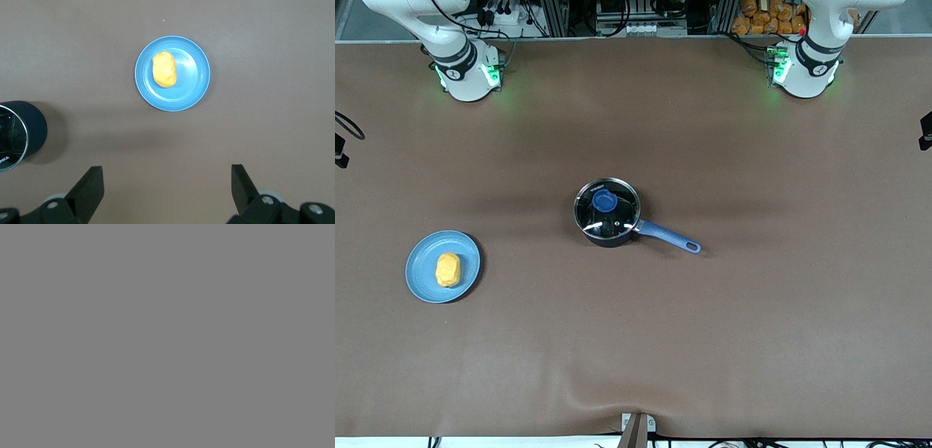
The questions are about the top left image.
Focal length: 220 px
What advance is still needed to bring the fingertips level with the plate @ <194, 88> (cm)?
42.3 cm
For the hand to aim right at the plate @ <194, 88>, up or down according to its camera?
Up
Must the jaws be moved left so they line up with the plate @ <194, 88>?
No
